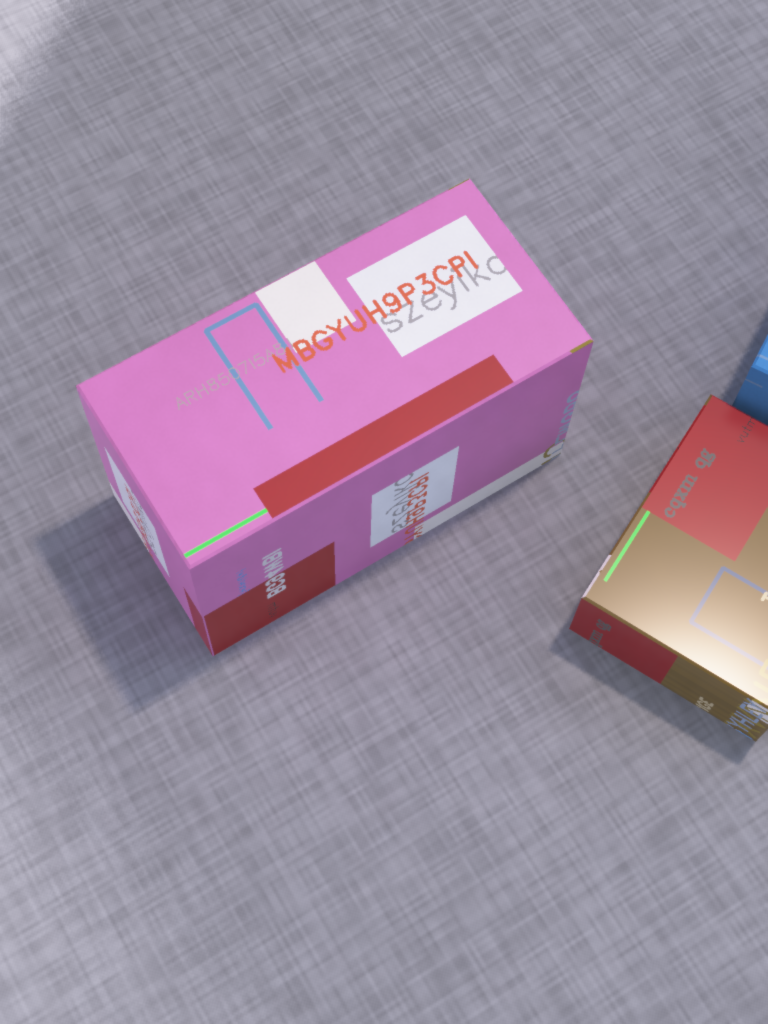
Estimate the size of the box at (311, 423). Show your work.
Physical span ≈ 15.0 cm
Edges: (134, 527), (550, 284)
Apparent span = √((550 - 134)² + (527 - 284)²) = 482 px
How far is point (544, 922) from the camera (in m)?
0.474
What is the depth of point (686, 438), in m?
0.502
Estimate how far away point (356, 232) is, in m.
0.565
